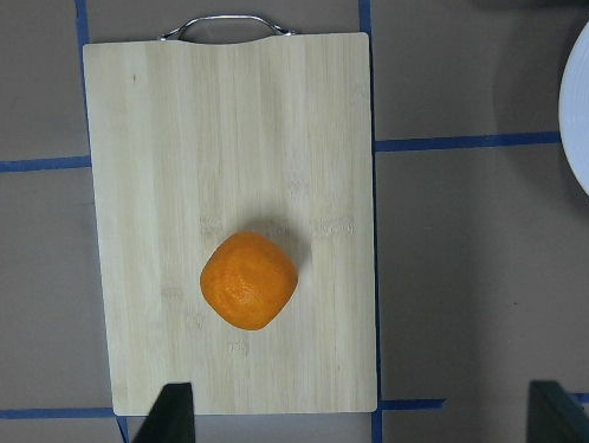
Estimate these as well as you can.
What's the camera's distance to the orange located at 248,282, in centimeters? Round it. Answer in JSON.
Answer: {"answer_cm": 42}
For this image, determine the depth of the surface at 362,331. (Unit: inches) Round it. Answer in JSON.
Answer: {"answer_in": 19}
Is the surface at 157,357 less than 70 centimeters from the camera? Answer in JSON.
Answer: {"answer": true}
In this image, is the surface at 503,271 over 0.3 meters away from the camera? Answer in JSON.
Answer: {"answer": true}
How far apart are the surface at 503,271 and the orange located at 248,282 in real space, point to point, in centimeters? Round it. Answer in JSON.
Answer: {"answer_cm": 23}
